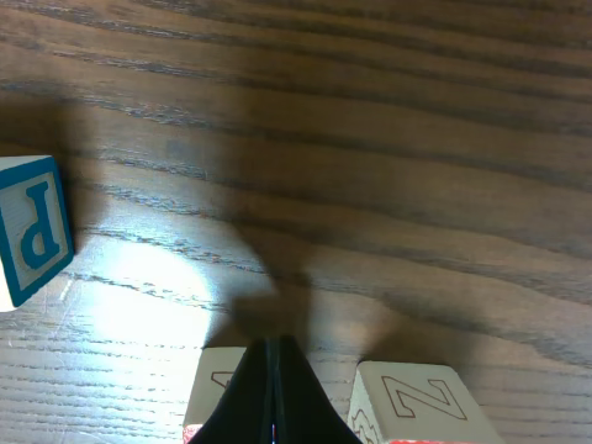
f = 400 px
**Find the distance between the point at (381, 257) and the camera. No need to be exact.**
12cm.

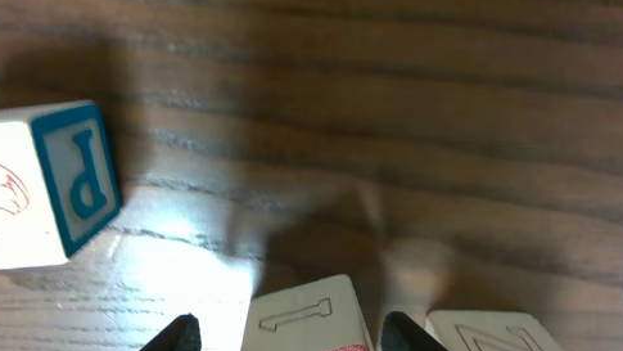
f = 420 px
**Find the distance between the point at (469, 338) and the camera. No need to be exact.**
11cm.

